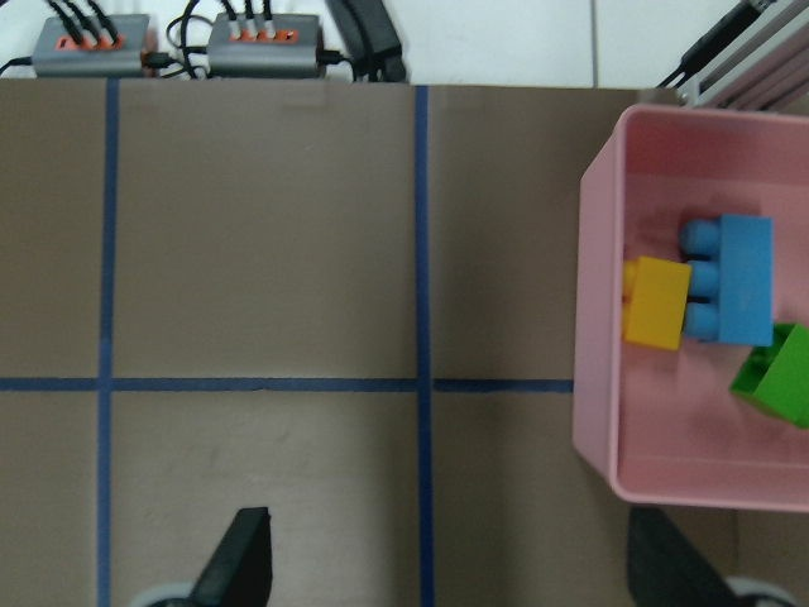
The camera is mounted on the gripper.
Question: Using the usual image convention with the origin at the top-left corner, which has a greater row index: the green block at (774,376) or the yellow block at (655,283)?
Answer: The green block

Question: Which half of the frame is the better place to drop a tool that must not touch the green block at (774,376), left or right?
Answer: Left

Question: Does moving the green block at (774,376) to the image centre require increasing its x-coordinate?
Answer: No

